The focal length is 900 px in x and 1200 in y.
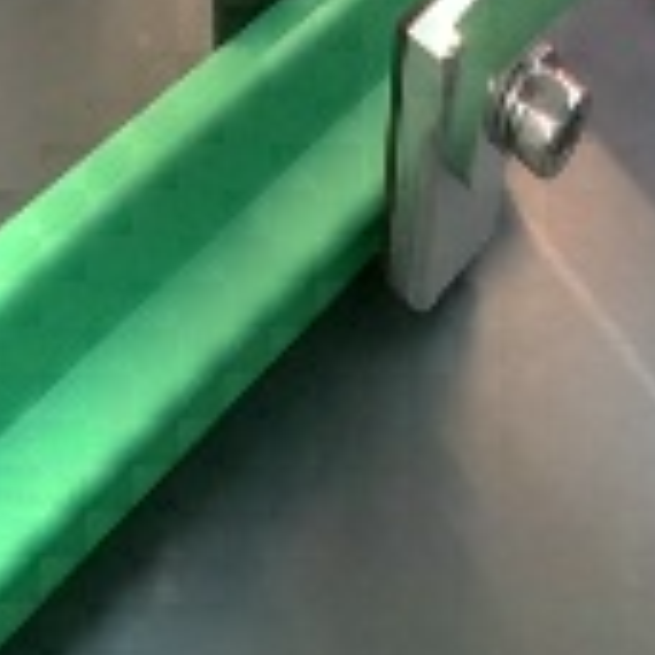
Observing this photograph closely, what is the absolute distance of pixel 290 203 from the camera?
0.475 ft

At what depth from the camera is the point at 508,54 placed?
0.414 ft

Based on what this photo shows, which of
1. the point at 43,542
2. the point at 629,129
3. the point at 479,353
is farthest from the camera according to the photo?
the point at 629,129

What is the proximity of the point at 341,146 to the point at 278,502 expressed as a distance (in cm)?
4.8

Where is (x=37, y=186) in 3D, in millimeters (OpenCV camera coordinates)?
(-51, -19, 156)

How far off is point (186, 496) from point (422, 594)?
0.115 feet

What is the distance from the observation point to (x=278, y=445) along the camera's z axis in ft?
0.439

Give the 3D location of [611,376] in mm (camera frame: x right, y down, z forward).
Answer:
(44, 6, 141)

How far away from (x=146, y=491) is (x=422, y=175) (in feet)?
0.171

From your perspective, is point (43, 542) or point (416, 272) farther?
point (416, 272)

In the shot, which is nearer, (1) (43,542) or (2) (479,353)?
(1) (43,542)

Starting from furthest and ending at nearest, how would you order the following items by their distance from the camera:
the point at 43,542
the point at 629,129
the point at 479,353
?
1. the point at 629,129
2. the point at 479,353
3. the point at 43,542

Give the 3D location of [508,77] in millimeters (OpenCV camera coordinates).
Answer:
(26, -27, 127)

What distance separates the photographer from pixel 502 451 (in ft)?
0.440

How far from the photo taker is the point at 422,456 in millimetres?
134

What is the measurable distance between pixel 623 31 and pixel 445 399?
0.076 m

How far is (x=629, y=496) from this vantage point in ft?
0.431

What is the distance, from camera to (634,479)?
0.133 meters

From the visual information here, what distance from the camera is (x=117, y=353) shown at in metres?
0.129

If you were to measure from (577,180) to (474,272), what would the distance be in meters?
0.025

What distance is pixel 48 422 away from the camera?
0.124 meters
